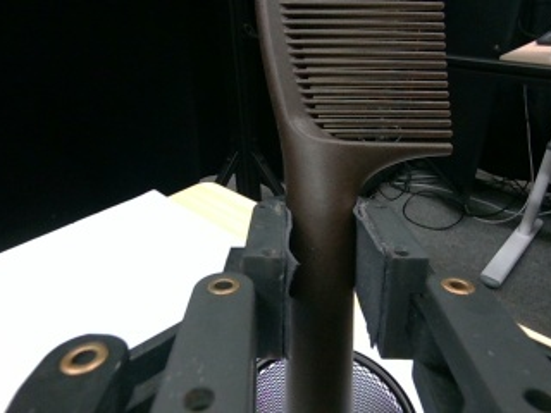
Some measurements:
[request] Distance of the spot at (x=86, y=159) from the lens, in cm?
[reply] Roughly 109.9 cm.
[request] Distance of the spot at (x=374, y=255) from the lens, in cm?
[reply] Roughly 8.1 cm.
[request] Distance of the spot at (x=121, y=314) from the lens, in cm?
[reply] Roughly 36.1 cm.
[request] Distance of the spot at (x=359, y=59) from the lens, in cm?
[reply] Roughly 9.9 cm.
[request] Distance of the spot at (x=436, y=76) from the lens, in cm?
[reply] Roughly 10.0 cm.
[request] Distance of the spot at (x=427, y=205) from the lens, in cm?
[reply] Roughly 171.4 cm.
